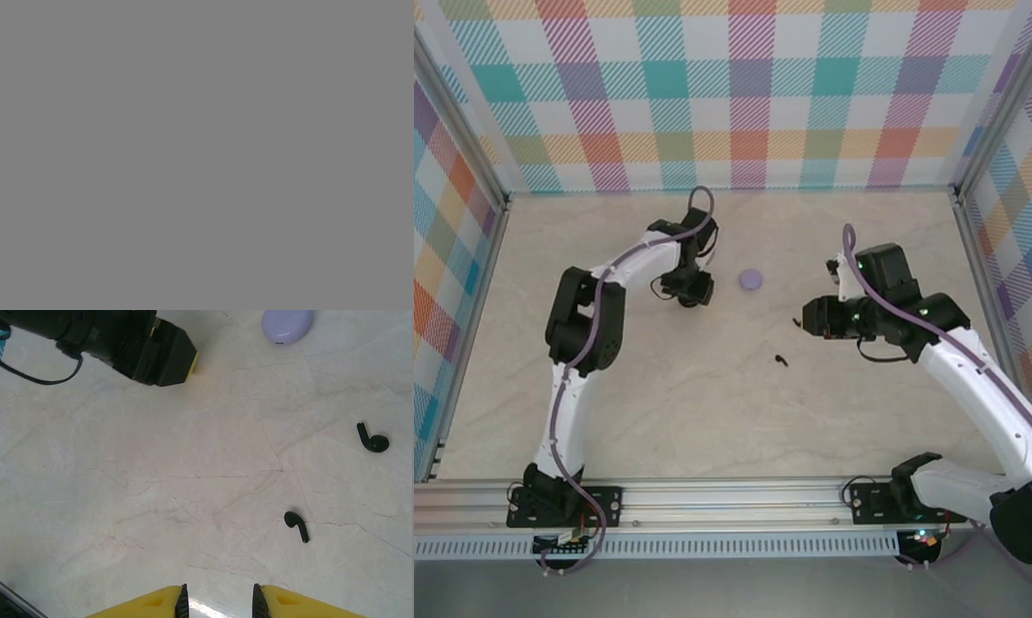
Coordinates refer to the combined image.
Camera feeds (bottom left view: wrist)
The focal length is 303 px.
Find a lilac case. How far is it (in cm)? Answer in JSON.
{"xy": [288, 320], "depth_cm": 29.2}
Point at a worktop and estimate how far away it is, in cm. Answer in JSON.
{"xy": [127, 494], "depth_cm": 39.3}
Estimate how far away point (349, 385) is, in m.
0.274
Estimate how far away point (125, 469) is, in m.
0.399
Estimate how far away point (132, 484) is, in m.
0.390
